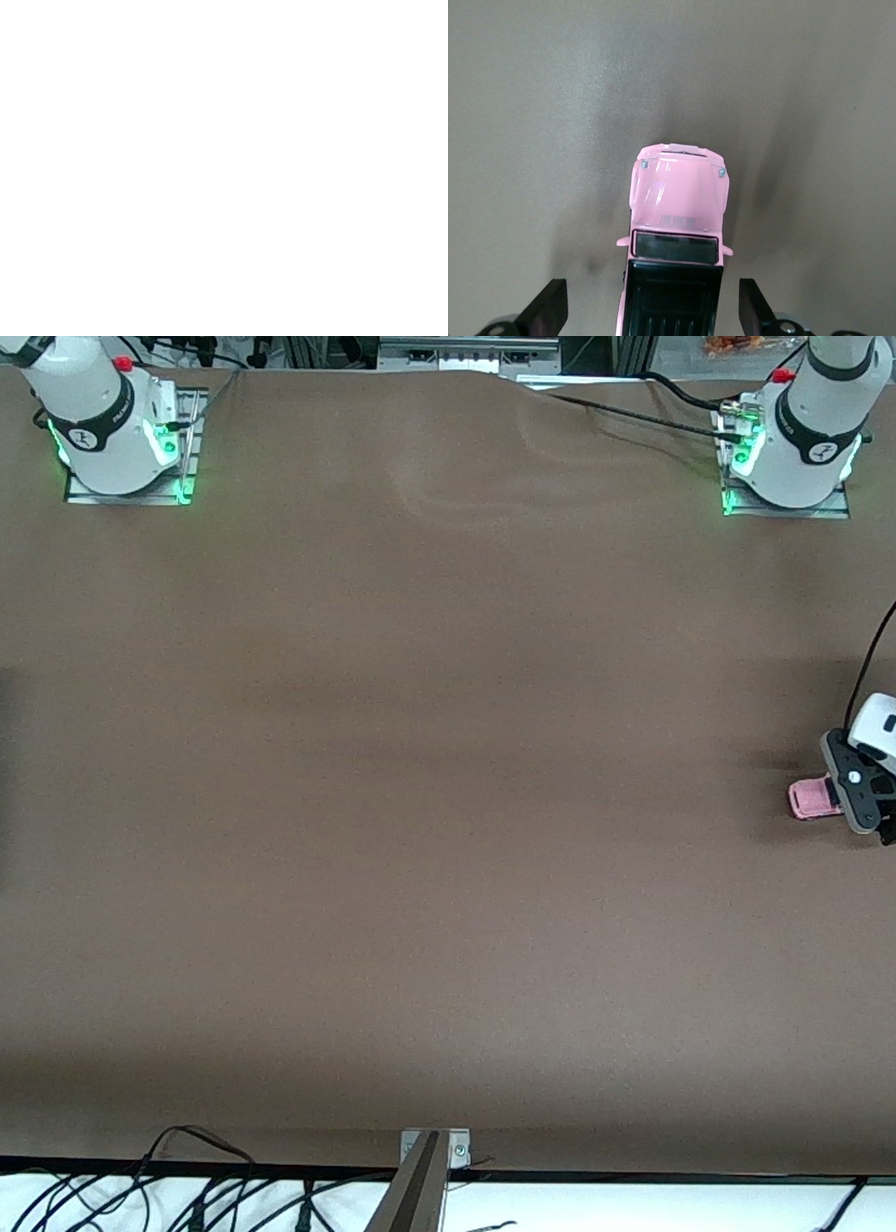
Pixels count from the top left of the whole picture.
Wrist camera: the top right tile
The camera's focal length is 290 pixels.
[INFO] camera-to-jeep toy at x=676, y=250 distance: 0.133 metres.
[INFO] the jeep toy at x=676, y=250 → pixel x=894, y=46 length: 0.173 metres.
[INFO] farther target (pixel x=622, y=313, pixel x=894, y=46): Pixel x=894, y=46.
